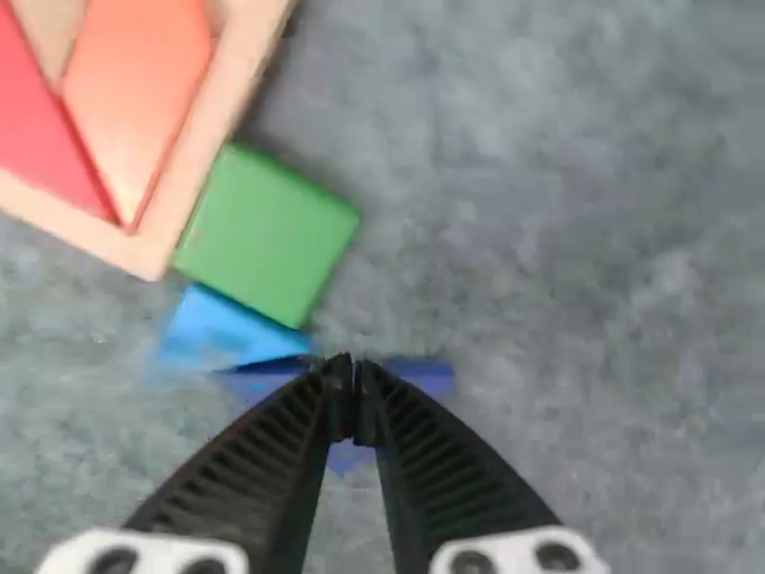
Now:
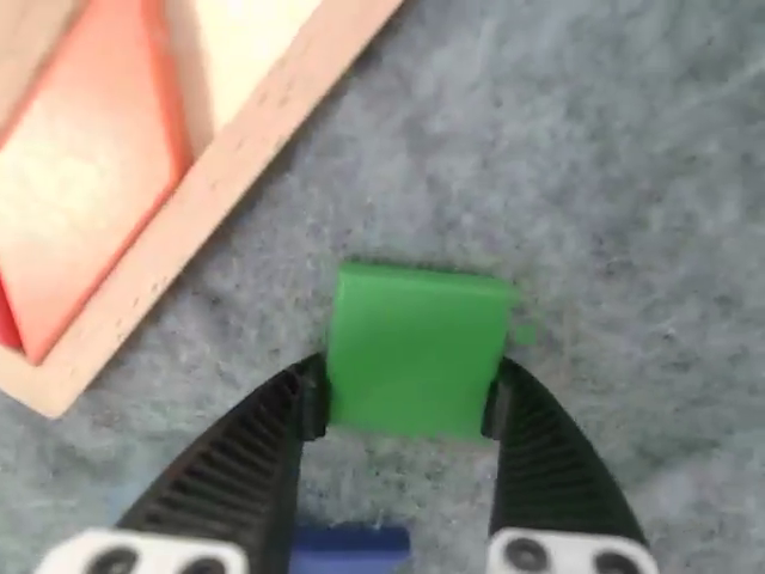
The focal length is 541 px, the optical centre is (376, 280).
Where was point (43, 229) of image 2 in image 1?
[120, 113]
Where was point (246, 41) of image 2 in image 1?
out of view
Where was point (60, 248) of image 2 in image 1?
[135, 127]
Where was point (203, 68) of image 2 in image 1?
out of view
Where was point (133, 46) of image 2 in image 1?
out of view
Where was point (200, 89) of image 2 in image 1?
out of view
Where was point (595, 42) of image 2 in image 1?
out of view
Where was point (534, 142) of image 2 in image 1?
out of view
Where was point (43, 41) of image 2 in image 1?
out of view
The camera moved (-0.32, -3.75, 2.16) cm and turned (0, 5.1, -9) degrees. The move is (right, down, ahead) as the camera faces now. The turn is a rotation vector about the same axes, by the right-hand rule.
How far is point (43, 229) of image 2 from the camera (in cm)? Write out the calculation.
Same point in image 1: (120, 113)
Lens distortion: small
With the camera's turn undone = (120, 113) rotated by (0, -5.1, 9) degrees = (90, 62)
Disparity in y = 62 − 229 = -167 px
Pixels from centre = 62 − 280 = -218 px
Depth = (focal length × move down − pixels from centre × move ahead) / disparity = (541 × (-3.75) − (-218) × 2.16) / (-167) = (-2028.75 − (-470.88)) / (-167) = -1557.87 / (-167) = 9.3 cm
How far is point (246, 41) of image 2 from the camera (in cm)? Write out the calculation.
Same point in image 1: out of view, so can't triangulate
Depth ≈ 9.3 cm
